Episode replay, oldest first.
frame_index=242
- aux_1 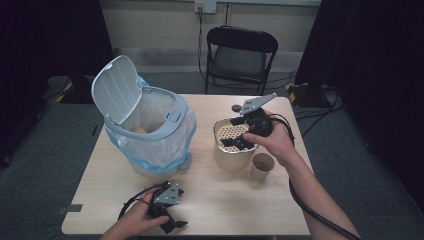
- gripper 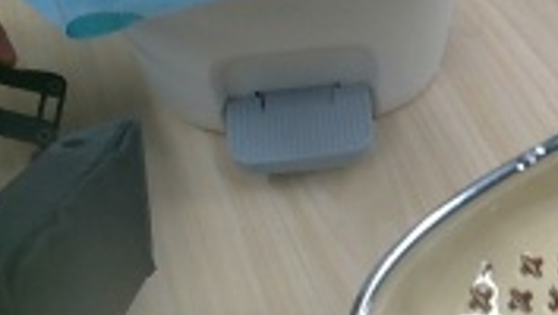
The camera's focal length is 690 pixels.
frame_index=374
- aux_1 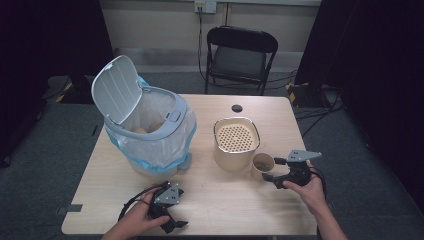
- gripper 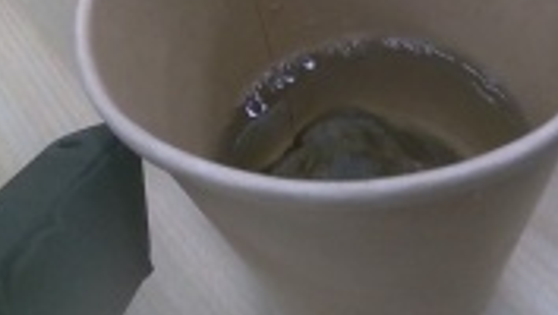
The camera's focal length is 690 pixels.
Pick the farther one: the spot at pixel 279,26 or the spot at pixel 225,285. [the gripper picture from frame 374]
The spot at pixel 225,285 is more distant.

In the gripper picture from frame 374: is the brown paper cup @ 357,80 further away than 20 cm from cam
no

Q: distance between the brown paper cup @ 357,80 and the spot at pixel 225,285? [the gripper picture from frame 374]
Just about 5.5 cm.

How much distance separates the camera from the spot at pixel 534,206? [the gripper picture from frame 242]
Approximately 19.7 cm.

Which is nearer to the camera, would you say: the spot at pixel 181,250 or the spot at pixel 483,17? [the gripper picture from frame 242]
Looks like the spot at pixel 181,250.

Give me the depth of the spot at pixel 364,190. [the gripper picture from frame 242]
It's about 33.0 cm away.

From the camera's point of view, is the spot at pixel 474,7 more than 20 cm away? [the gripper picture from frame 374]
no

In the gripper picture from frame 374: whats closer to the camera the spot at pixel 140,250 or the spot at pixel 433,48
The spot at pixel 140,250 is in front.

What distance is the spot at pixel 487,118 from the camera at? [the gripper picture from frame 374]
Estimated at 13.3 cm.

